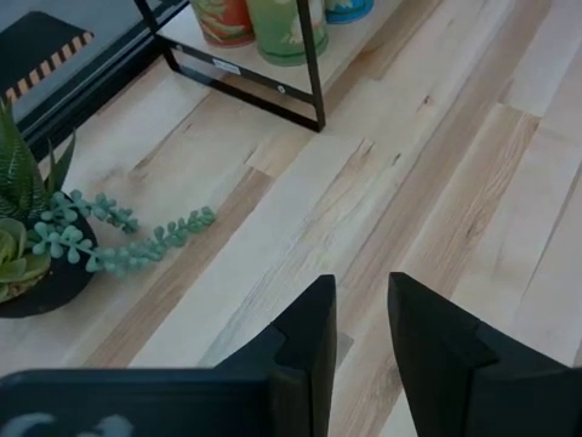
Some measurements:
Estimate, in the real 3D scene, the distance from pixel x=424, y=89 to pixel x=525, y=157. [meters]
0.118m or so.
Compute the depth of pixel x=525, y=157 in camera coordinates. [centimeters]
That's 32.5cm.
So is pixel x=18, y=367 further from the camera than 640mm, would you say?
no
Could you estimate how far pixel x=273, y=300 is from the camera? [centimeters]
Approximately 30.2cm.
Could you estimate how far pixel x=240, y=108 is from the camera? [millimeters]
408mm, roughly.
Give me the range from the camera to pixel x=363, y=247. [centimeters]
It's about 31.1cm away.
